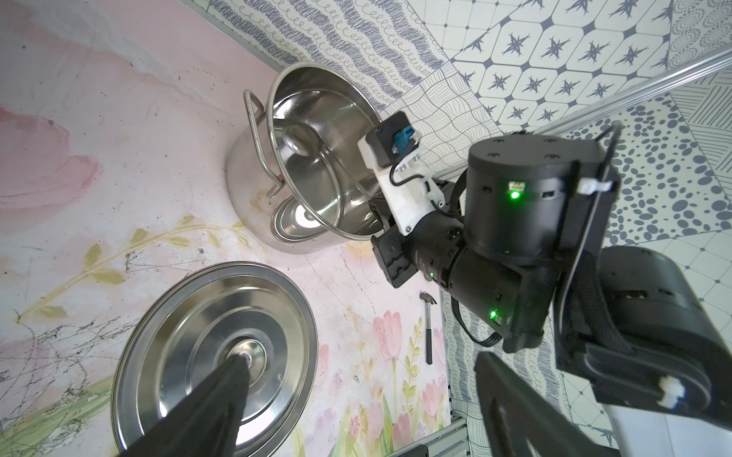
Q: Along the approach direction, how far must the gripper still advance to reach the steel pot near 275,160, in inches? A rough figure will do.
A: 9 inches
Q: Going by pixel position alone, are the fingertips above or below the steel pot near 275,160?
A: below
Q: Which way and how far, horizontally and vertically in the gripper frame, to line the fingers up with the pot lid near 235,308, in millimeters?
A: 183 millimeters to the left, 184 millimeters down
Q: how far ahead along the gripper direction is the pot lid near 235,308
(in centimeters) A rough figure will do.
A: 22 centimeters
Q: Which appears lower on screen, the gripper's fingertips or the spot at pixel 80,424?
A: the spot at pixel 80,424
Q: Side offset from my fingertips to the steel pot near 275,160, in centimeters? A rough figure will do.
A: 10 centimeters to the left
